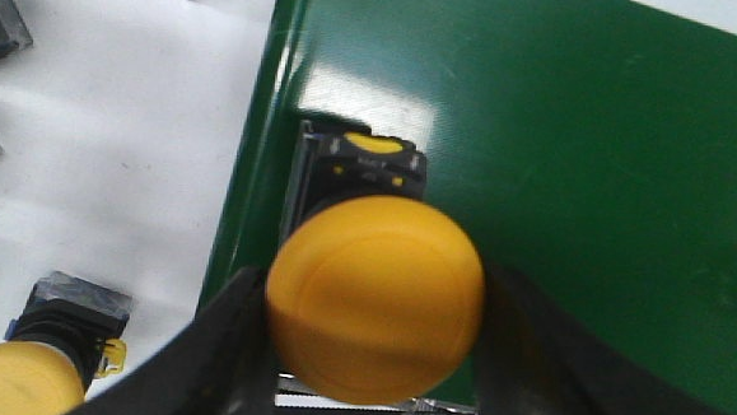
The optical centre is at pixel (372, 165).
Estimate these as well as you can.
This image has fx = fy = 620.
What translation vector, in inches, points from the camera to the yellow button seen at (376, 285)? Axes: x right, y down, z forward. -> (0.0, 0.8, 4.4)
